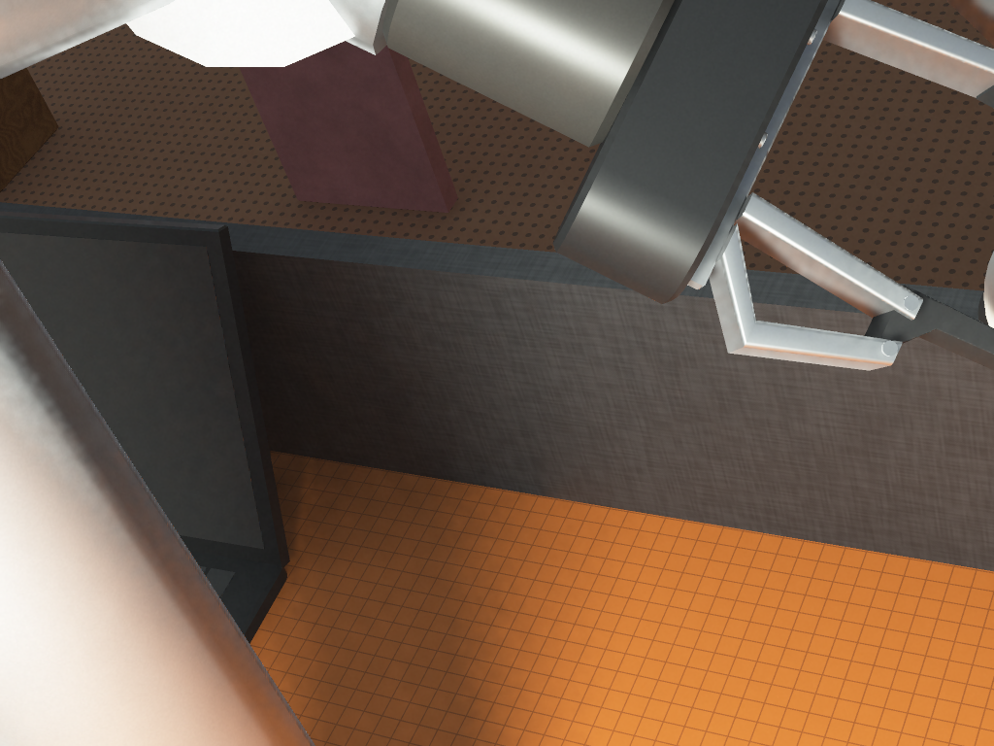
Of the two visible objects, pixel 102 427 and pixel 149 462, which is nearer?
pixel 102 427

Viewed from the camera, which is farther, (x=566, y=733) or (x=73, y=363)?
(x=73, y=363)

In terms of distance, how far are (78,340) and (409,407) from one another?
0.592 ft

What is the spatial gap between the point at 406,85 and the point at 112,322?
4.592 feet

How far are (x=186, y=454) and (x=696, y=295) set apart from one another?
0.307m

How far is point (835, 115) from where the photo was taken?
2.295 m

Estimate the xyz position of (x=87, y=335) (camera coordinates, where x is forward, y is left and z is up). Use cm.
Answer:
(88.9, 21.7, 2.0)

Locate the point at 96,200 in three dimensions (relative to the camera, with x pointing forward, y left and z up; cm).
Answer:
(264.1, 63.1, 27.2)

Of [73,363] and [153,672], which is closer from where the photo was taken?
[153,672]

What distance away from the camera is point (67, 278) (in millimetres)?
878

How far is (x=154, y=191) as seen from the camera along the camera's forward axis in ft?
8.577

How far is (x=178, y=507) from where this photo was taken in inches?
35.92

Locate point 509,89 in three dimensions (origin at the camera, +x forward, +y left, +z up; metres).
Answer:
(0.494, -0.004, 0.083)

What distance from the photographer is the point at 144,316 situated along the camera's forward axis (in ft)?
2.837

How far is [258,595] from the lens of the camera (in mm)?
885

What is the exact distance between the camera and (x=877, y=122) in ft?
7.411

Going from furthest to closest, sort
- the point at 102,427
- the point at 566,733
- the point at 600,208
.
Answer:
the point at 566,733 → the point at 600,208 → the point at 102,427

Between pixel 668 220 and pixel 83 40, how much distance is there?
16.7cm

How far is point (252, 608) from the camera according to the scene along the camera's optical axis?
87.9 cm

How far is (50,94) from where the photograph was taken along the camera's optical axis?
292.7 centimetres

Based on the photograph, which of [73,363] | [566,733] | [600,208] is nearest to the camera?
[600,208]

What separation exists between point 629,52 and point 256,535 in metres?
0.485

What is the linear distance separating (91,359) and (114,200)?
1794 mm
